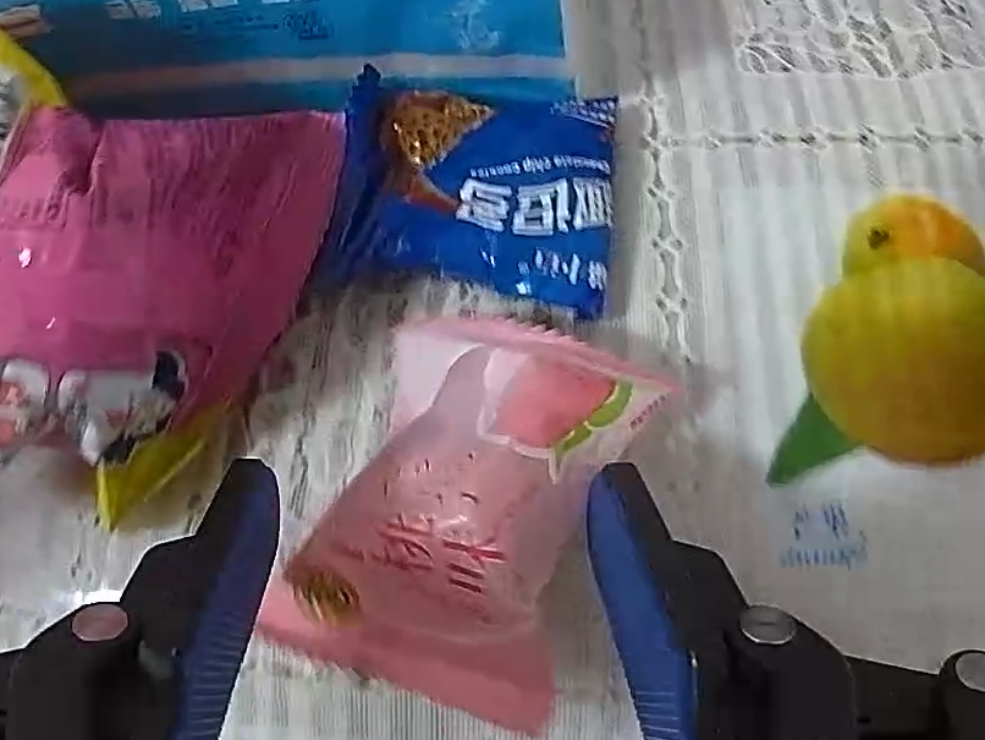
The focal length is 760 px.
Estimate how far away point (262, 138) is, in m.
0.151
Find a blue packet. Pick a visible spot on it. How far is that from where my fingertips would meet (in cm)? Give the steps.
Where the fingertips would meet: pixel (438, 493), depth ≈ 12.9 cm
Blue packet: pixel (455, 186), depth ≈ 15.4 cm
Forward = object depth − fingertip depth = 15.4 − 12.9 = 2.5 cm
Right of the fingertips ≈ 0.4 cm
Down from the fingertips ≈ -5.7 cm
Straight-line distance = √(forward² + right² + down²) = √(2.5² + 0.4² + (-5.7)²) = 6.2 cm
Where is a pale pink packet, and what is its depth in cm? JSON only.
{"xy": [421, 577], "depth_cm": 9.6}
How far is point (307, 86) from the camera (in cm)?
17.7
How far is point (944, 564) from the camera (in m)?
0.112
